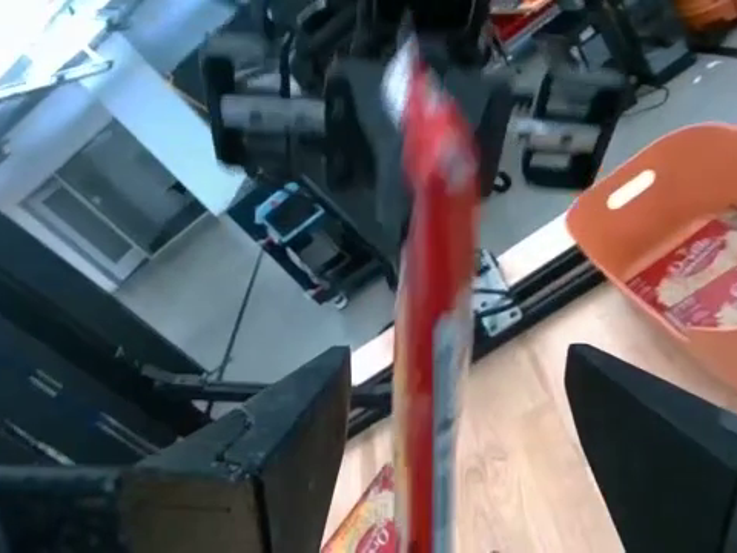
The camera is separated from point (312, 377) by 0.088 m.
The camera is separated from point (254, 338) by 3.346 m.
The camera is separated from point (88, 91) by 4.479 m.
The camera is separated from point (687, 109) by 2.100 m.
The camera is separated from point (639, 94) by 2.459 m.
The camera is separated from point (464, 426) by 0.573 m.
